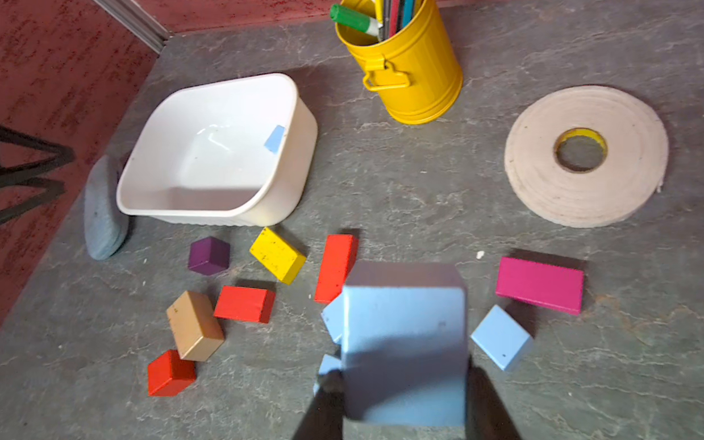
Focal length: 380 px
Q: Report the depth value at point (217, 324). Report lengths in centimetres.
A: 42.9 cm
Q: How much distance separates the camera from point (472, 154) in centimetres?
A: 35.6 cm
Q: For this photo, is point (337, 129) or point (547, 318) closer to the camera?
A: Point (547, 318)
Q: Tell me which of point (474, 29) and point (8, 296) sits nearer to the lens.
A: Point (474, 29)
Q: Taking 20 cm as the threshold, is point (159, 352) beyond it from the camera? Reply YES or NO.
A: YES
